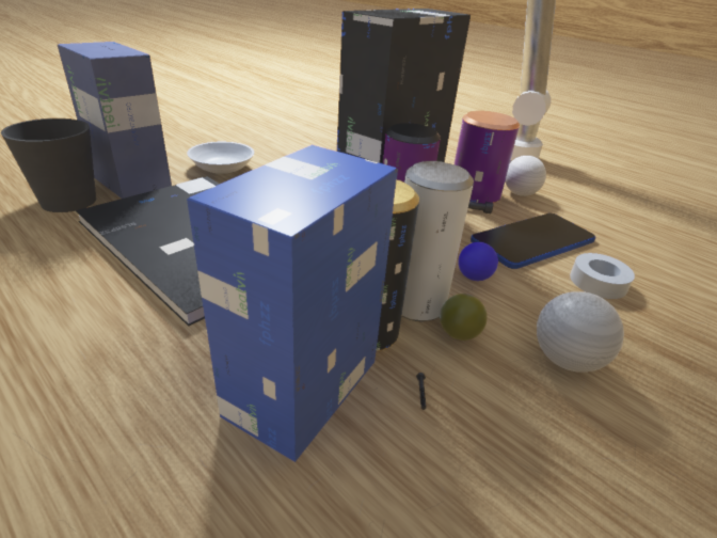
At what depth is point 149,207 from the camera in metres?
0.53

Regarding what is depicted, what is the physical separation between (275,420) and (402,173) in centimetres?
26.4

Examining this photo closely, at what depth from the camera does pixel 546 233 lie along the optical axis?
557 millimetres

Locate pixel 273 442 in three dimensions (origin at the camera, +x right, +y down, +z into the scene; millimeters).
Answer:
(-54, 110, 293)

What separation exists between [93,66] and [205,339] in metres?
0.33

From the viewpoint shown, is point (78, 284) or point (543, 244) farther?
point (543, 244)

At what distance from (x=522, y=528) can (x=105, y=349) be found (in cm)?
32.0

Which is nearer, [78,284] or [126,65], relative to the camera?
[78,284]

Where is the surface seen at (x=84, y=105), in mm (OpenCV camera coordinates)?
(-318, -191, 541)

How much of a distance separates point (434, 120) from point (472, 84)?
0.88 meters

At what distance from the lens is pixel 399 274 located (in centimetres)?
33.8

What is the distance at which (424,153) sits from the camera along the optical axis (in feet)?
1.42

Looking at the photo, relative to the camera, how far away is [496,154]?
58.7cm

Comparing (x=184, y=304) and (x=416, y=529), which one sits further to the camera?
(x=184, y=304)

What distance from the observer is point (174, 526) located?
0.26 meters

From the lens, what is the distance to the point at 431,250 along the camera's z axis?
36.8 cm

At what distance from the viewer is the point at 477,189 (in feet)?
2.02

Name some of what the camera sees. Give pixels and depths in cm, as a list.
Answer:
- ball (478, 262): 45.0 cm
- box (292, 288): 21.6 cm
- can (435, 235): 36.0 cm
